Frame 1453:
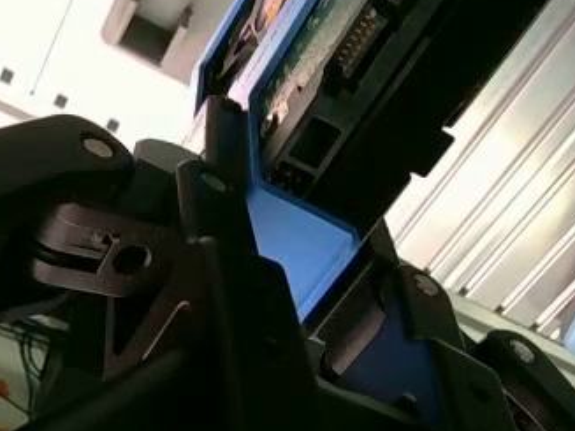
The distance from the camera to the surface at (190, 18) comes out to 44.8 cm.
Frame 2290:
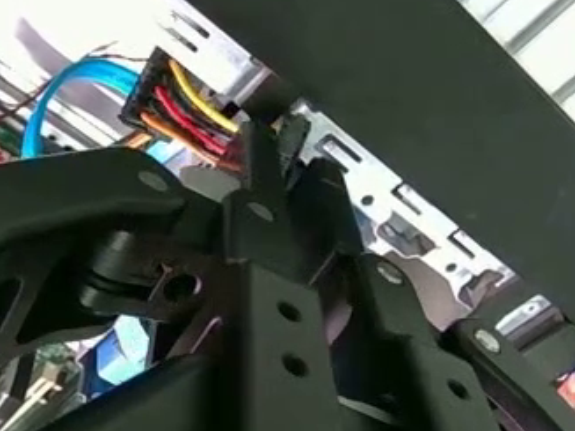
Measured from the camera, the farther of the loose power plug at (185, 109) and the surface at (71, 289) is the loose power plug at (185, 109).
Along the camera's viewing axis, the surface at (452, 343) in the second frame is 12.3 cm out.
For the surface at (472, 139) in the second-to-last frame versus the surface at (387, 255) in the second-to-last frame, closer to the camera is the surface at (387, 255) in the second-to-last frame.
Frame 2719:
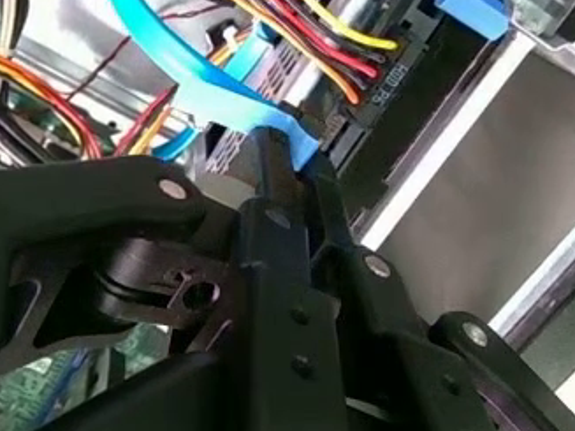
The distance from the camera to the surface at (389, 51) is 16.5 cm.
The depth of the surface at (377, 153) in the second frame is 16.3 cm.
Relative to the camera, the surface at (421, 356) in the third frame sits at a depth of 9.9 cm.
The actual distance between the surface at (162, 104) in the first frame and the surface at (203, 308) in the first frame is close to 41.6 cm.
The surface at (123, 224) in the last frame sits 10.0 cm from the camera.
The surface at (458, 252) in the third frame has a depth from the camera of 27.1 cm.
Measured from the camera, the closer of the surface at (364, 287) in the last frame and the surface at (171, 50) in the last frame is the surface at (364, 287) in the last frame.
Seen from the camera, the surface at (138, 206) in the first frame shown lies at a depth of 11.2 cm.
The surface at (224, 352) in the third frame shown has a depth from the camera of 9.1 cm.
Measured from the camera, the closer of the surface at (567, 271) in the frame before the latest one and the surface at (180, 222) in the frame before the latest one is the surface at (180, 222) in the frame before the latest one.
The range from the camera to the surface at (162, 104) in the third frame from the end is 48.9 cm.
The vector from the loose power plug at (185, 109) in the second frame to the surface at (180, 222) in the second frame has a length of 6.1 cm.
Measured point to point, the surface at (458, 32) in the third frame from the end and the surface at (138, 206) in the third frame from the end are 6.3 cm apart.
